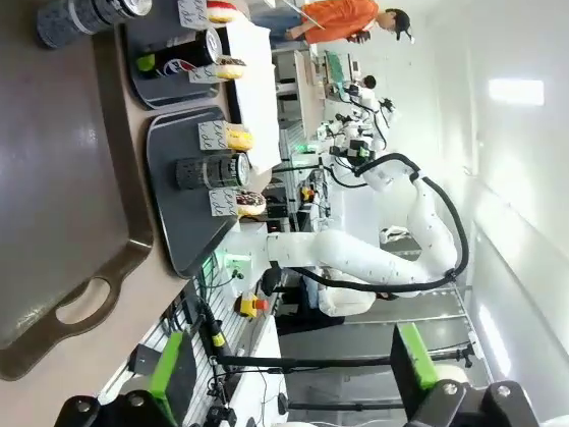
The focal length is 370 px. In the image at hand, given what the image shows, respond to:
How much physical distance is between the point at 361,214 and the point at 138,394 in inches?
128.55

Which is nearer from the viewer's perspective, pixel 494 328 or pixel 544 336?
pixel 544 336

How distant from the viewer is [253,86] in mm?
895

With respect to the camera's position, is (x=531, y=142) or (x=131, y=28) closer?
(x=131, y=28)

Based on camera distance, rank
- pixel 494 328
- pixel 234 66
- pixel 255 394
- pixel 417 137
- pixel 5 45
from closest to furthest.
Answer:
1. pixel 5 45
2. pixel 234 66
3. pixel 255 394
4. pixel 494 328
5. pixel 417 137

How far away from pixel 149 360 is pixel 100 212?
0.409m

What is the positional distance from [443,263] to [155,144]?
35.27 inches

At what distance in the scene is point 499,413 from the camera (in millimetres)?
76

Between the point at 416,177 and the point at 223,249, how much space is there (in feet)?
2.199

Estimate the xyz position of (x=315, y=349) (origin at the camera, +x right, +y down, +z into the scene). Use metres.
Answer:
(0.381, 1.666, 4.337)

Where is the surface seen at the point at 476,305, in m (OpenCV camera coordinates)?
(2.061, 0.973, 3.502)

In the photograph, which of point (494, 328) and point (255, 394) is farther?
point (494, 328)

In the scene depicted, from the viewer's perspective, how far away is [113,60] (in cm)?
38.0

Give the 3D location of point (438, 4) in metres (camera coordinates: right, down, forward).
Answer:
(1.689, -2.278, 3.346)

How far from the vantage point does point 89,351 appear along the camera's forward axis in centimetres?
34.8

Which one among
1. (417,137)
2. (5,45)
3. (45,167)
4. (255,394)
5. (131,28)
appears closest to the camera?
(5,45)

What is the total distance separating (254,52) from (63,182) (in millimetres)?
756

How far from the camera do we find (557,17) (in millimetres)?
1719

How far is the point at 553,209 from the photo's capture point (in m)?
2.172

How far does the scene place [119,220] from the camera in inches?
16.69

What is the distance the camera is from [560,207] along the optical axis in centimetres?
208.1

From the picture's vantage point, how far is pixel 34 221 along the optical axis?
0.949ft

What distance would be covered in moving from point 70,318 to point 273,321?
1383 mm
